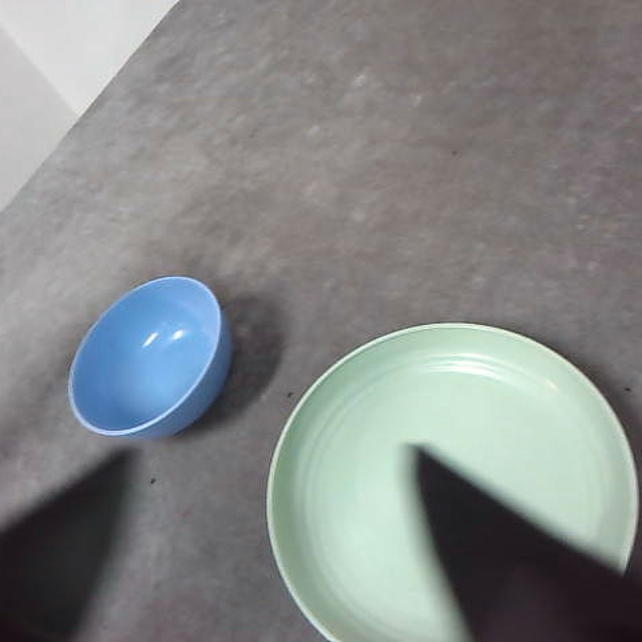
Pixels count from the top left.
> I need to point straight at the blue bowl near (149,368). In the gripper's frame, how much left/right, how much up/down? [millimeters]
101 left; 150 down
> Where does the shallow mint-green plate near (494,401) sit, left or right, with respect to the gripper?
right
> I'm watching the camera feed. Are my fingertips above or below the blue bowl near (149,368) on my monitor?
Below
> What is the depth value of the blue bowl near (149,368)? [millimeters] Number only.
506
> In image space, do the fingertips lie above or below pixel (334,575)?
Above
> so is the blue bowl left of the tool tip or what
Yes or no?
Yes
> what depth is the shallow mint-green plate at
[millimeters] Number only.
362
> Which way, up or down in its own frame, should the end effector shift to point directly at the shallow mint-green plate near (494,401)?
down
